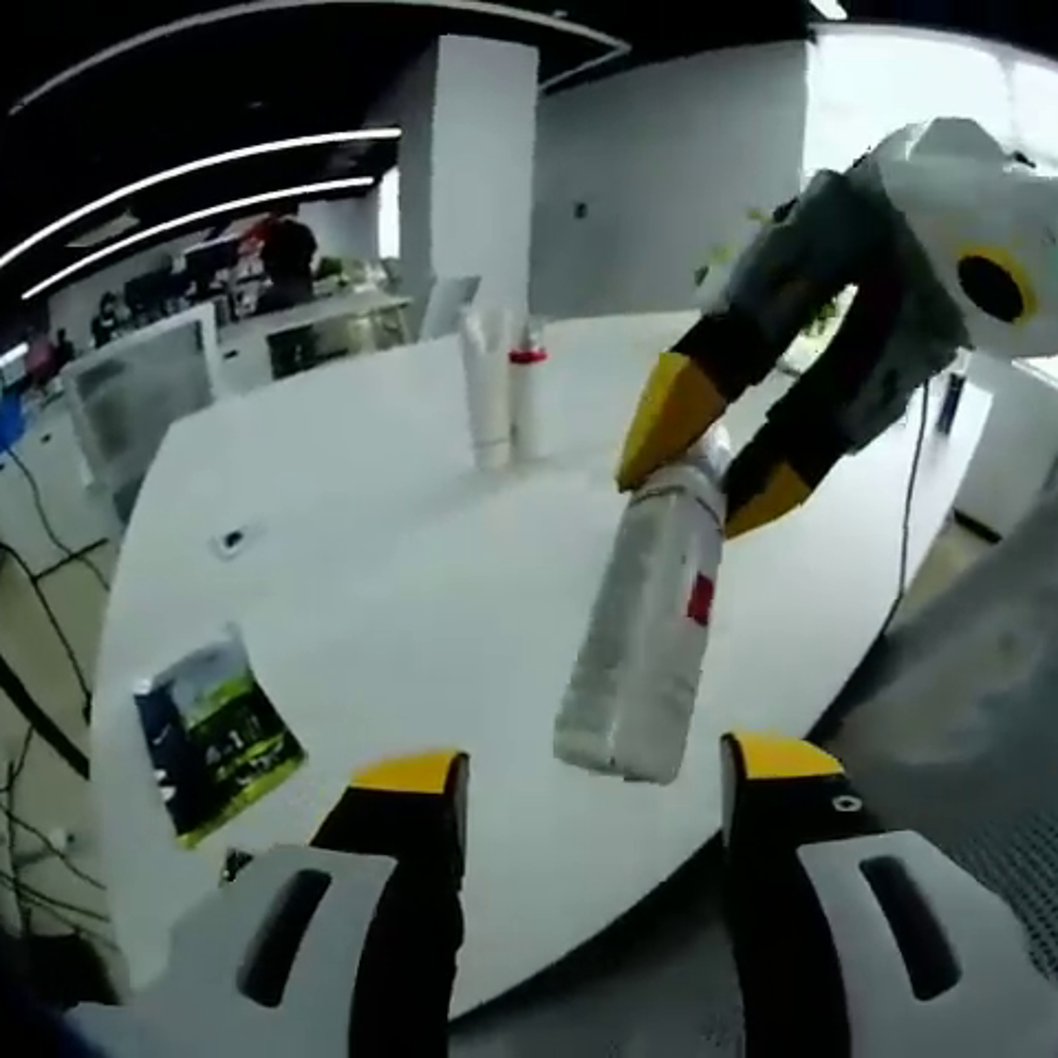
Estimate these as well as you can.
Would the small white bottle at (x=629, y=699) need a longer hook than the green packet at (x=219, y=739) to pull it in to the camera?
Answer:
no
A person facing the same way as the camera: which side of the small white bottle at (x=629, y=699) is the green packet at (x=219, y=739) on for them, right or left?
Answer:
left
If one person said the green packet at (x=219, y=739) is left of the small white bottle at (x=629, y=699) and another said the small white bottle at (x=629, y=699) is left of the green packet at (x=219, y=739), which claim would be right, the first claim or the second claim?
Answer:
the first claim
